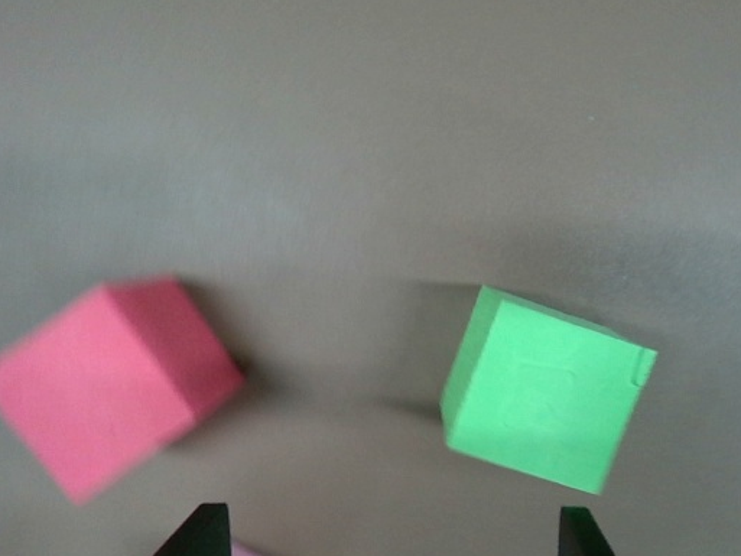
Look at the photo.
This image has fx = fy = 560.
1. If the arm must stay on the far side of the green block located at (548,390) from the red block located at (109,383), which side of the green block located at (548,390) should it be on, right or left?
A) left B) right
B
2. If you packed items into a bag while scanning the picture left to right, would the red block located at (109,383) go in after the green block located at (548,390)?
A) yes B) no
B
